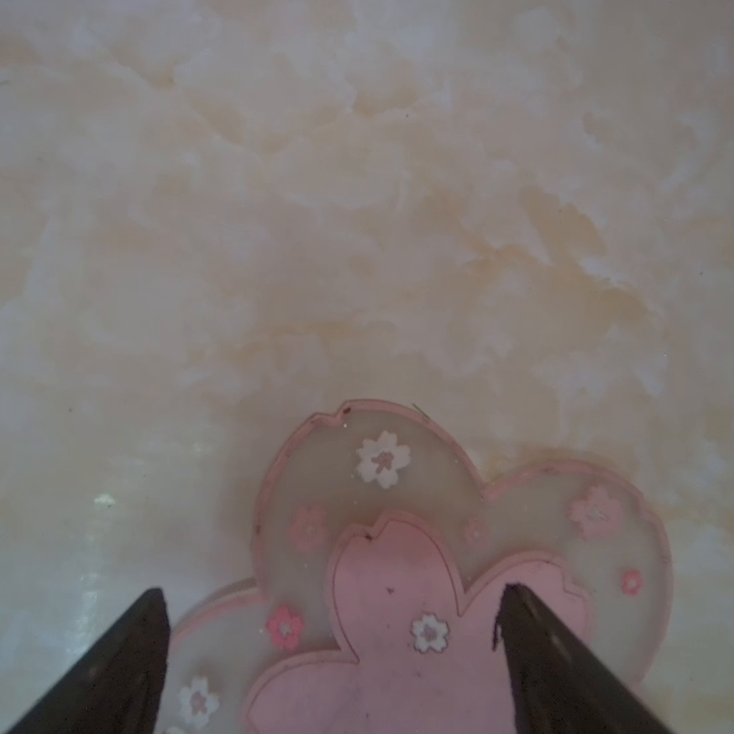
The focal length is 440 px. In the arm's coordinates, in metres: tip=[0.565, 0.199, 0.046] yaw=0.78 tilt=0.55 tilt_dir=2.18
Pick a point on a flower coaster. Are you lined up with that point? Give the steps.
Flower coaster: at (338, 666)
Going straight down, the gripper lands at: (321, 573)
Offset right in the picture ≈ 0.004 m
Offset up in the picture ≈ -0.023 m
Picture right, in the arm's axes = (cos(yaw), sin(yaw)) = (cos(0.78), sin(0.78)) = (0.711, 0.703)
Picture up, in the arm's axes = (-sin(yaw), cos(yaw)) = (-0.703, 0.711)
Move = offset right * picture right + offset up * picture up = 0.004 * (0.711, 0.703) + (-0.023) * (-0.703, 0.711) = (0.019, -0.014) m
Goal = tip + move = (0.565, 0.199) + (0.019, -0.014) = (0.584, 0.185) m
Length of the move = sqrt(0.019^2 + (-0.014)^2) = 0.024 m
Lined up (within 0.02 m)? 0.024 >= 0.02, so no
